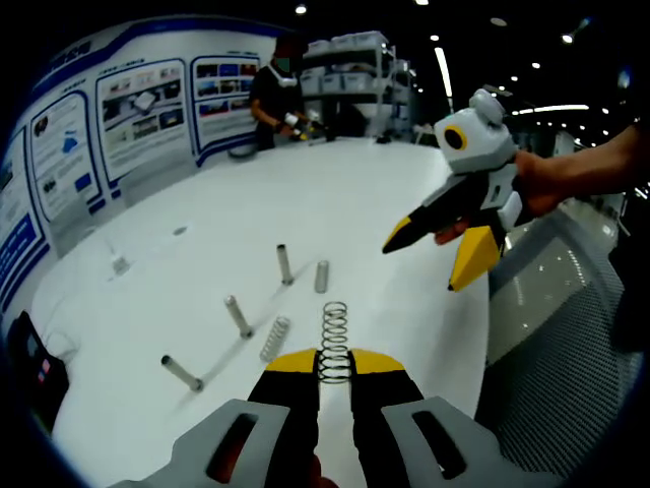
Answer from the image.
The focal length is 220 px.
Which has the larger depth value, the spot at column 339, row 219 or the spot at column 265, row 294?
spot at column 339, row 219
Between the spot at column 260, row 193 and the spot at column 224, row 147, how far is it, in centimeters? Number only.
200.3
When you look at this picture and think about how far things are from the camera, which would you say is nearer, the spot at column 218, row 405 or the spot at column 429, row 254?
spot at column 218, row 405
